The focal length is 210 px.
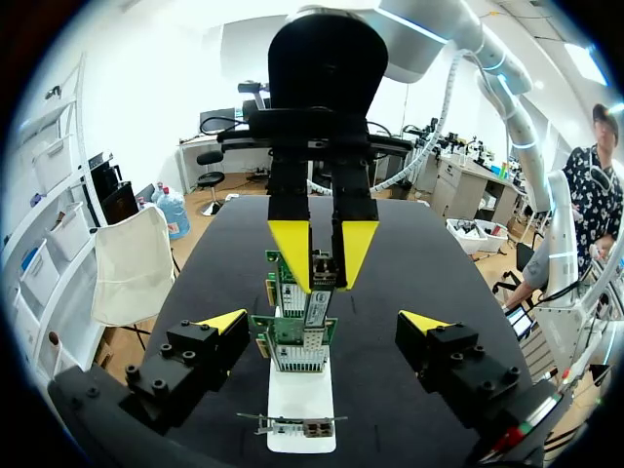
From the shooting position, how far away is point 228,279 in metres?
0.354

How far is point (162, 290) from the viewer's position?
2.778ft

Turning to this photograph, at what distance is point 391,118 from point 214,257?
2.932 metres

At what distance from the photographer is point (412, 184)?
7.861ft

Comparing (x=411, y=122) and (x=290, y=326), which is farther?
(x=411, y=122)

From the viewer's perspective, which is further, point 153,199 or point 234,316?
point 153,199

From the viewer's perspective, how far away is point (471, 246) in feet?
5.112

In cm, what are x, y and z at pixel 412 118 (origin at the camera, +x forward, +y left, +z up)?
(236.4, -130.9, 172.2)

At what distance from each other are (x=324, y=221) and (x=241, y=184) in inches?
99.52

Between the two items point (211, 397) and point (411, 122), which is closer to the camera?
point (211, 397)

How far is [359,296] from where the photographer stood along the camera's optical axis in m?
0.343

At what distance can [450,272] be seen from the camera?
393mm

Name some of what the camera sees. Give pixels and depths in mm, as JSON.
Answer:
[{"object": "optical module", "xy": [318, 303], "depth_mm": 133}]

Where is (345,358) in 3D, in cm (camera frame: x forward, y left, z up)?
(25.1, -3.4, -16.8)

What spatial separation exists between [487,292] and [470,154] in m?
2.835

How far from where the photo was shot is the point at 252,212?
0.555 meters

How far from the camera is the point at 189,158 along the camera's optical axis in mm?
2290
